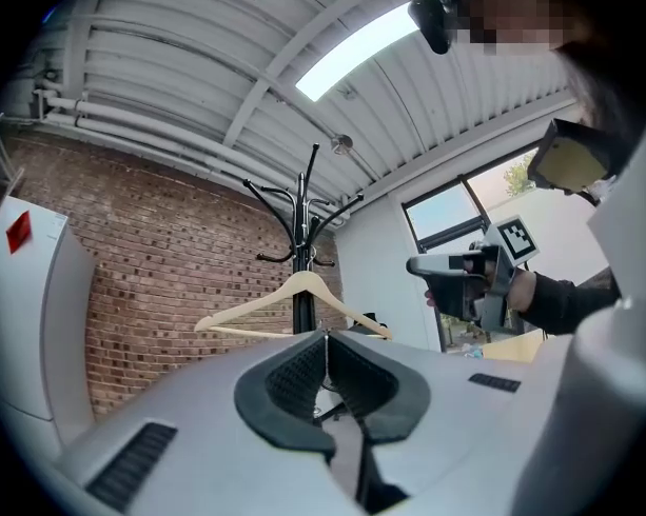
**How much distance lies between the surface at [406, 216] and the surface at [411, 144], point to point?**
roughly 3.2 feet

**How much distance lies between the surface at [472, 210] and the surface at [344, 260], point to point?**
roughly 6.4 feet

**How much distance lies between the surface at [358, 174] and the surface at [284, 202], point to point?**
roughly 3.6 feet

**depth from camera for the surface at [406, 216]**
It's 6.8 feet away.

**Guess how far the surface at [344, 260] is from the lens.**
I'd estimate 8.1 feet.

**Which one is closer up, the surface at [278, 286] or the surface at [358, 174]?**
The surface at [278, 286], by the look of it.

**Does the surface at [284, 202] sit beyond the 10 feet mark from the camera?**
nope

